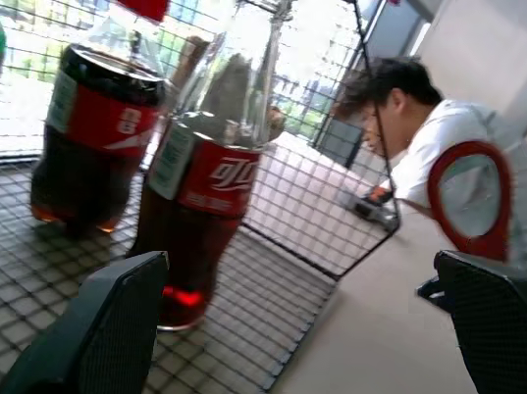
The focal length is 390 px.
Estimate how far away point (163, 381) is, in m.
0.185
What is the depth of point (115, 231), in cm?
27.5
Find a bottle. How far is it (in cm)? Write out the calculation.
Location: (200, 176)
Edge pixels: (161, 141), (254, 175)
Size in the image = √((254 - 161)² + (175 - 141)²) = 99 px
Actual size ≈ 4.8 cm
Depth = focal length · actual size / size in the image = 390 · 4.8 / 99 = 18.9 cm
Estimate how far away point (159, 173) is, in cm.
19.2
